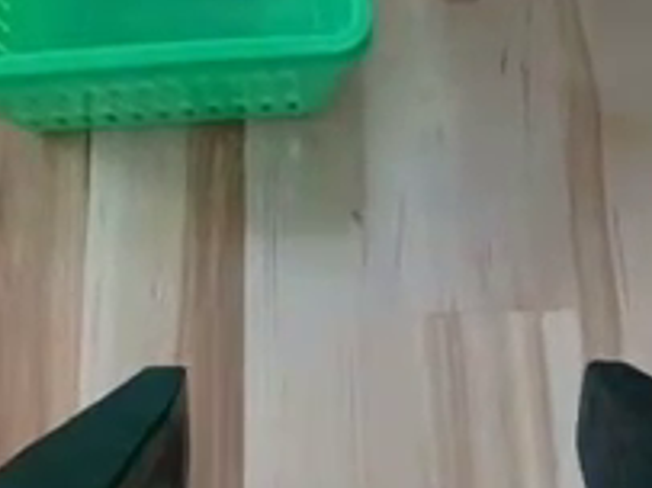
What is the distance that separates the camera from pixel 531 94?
29.4 centimetres

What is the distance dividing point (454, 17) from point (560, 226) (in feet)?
0.228

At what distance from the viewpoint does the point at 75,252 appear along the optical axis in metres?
0.287

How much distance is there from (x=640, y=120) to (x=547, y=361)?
0.242ft

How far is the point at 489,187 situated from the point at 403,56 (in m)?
0.047

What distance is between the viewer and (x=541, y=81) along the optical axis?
29.5cm

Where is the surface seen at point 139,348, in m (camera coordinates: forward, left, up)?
(0.278, 0.050, -0.028)

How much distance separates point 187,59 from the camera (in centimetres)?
23.7

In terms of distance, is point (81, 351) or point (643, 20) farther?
point (643, 20)

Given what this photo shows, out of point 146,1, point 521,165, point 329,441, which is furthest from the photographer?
point 146,1

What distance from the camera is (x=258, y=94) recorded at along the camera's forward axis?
266 millimetres

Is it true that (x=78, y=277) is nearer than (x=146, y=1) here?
Yes

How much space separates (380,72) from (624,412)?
215 millimetres

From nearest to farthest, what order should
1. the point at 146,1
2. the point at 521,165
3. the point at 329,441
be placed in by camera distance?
the point at 329,441 < the point at 521,165 < the point at 146,1

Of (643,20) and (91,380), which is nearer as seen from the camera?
(91,380)

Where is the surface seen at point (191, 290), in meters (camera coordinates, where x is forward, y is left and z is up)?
(0.282, 0.037, -0.013)

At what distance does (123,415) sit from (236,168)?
20.4 centimetres

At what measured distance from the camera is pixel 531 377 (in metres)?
0.270

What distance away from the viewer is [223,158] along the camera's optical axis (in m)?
0.293

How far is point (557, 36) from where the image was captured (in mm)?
299

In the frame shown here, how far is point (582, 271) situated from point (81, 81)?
13.8 cm

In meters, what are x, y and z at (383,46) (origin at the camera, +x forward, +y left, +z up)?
(0.301, -0.017, 0.057)

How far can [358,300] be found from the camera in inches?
10.97
